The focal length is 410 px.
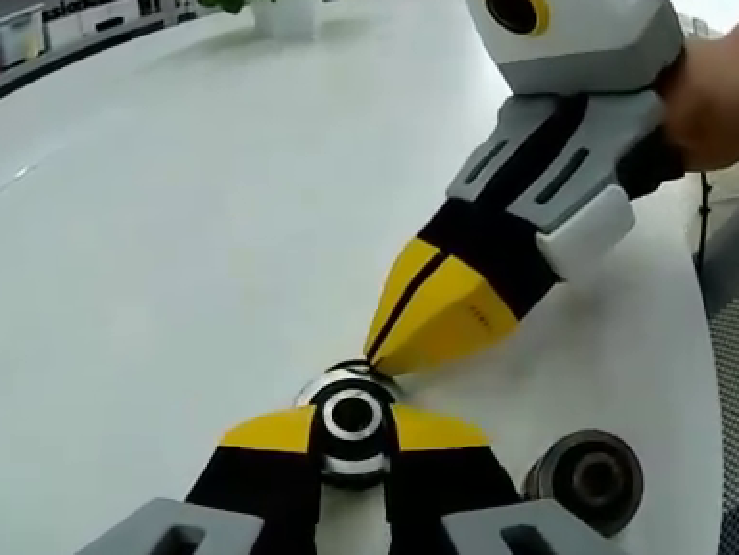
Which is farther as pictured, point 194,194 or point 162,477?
point 194,194

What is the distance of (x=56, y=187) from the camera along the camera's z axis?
0.903 ft

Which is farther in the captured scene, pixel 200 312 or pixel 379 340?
pixel 200 312

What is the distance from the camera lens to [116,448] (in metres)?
0.131

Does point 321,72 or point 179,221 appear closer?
point 179,221

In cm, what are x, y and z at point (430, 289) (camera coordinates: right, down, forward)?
(2.0, 0.4, 13.1)

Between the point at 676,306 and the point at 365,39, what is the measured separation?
632 mm

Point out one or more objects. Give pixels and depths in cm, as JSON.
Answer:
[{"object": "small metal wheel", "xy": [354, 419], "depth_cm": 13.3}]

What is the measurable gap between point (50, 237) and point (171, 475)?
0.207 metres

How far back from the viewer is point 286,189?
0.860 ft

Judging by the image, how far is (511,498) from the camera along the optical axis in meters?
0.068

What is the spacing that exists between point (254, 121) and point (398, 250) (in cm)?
22.3

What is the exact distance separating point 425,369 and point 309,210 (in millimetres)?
128

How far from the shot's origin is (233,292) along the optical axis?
0.639ft

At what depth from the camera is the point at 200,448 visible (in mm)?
136

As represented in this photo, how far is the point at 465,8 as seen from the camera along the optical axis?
0.994 m

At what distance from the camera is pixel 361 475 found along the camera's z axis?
0.391ft

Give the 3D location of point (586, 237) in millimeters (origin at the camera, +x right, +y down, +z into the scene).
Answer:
(63, -10, 106)
